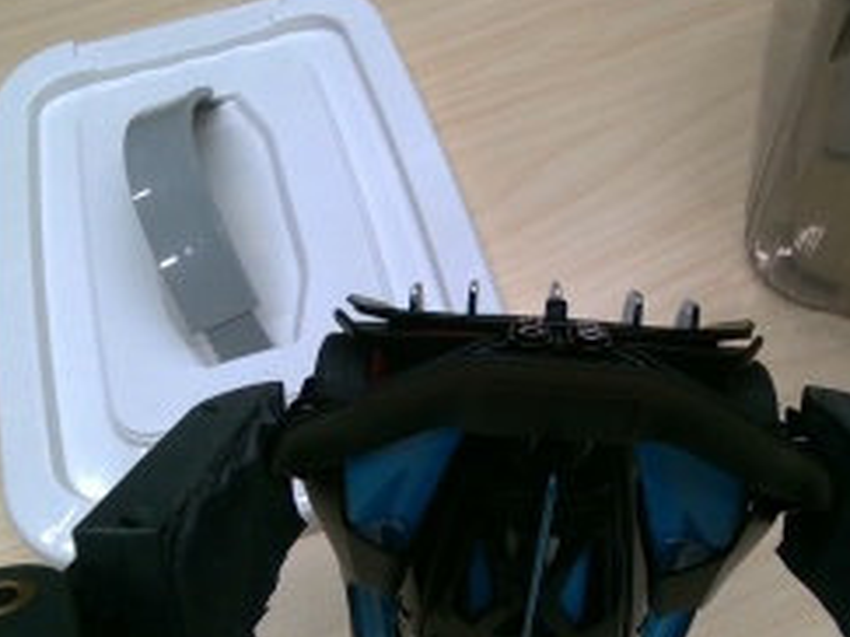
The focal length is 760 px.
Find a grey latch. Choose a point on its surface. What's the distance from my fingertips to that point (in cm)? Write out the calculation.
Where the fingertips would meet: pixel (543, 449), depth: about 11.4 cm
Grey latch: pixel (197, 264), depth: about 24.0 cm
Ahead = object depth - fingertip depth = 24.0 - 11.4 = 12.6 cm
Right of the fingertips: about -9.9 cm
Down from the fingertips: about -5.0 cm
Distance = sqrt(ahead^2 + right^2 + down^2) = sqrt(12.6^2 + (-9.9)^2 + (-5.0)^2) = 16.8 cm
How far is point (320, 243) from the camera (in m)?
0.282
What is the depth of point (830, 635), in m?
0.215
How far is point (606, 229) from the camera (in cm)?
28.2
